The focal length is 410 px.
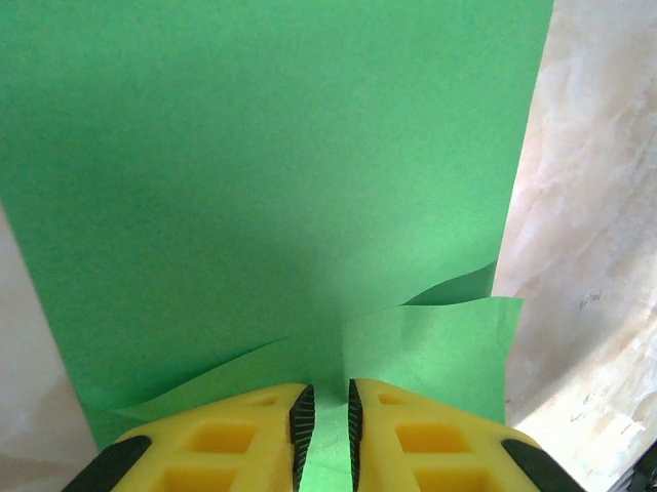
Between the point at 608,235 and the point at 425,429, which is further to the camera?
the point at 608,235

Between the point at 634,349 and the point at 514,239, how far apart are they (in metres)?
0.15

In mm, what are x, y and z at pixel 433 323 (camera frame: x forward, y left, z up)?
(103, -29, -19)

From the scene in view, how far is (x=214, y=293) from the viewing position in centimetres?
7.2

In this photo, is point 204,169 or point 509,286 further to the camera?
point 509,286

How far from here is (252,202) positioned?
0.228 ft

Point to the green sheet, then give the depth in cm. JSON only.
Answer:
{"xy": [267, 183], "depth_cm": 7.0}

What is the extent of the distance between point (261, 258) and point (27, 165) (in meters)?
0.04

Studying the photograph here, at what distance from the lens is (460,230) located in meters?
0.10

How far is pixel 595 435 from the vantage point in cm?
22.2

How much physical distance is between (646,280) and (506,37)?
0.493 ft

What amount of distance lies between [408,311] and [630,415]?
23.9cm

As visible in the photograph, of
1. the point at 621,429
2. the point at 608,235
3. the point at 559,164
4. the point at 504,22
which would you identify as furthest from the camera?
the point at 621,429

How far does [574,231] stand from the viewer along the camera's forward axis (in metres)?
0.13

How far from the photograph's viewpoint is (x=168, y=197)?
62 millimetres

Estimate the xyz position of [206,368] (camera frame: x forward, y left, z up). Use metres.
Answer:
(0.077, 0.022, -0.023)

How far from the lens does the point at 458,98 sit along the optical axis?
3.31 inches

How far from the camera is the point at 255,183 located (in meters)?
0.07
